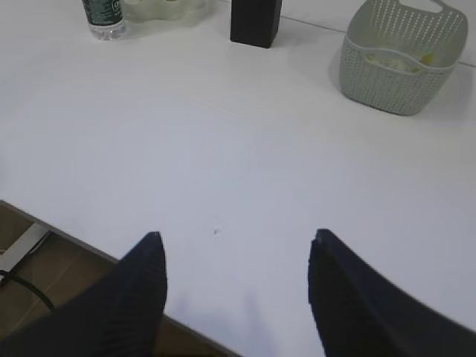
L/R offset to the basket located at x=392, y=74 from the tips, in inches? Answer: 8.4 right
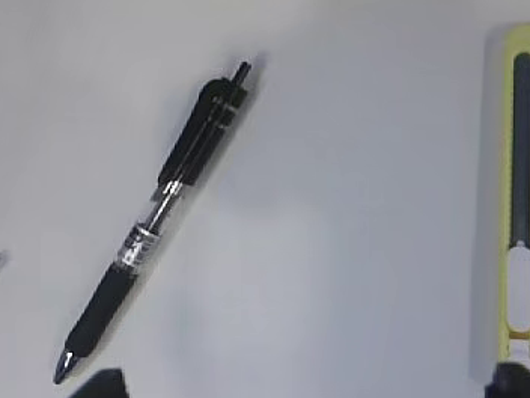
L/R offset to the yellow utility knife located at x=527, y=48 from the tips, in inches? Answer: 3.1 right
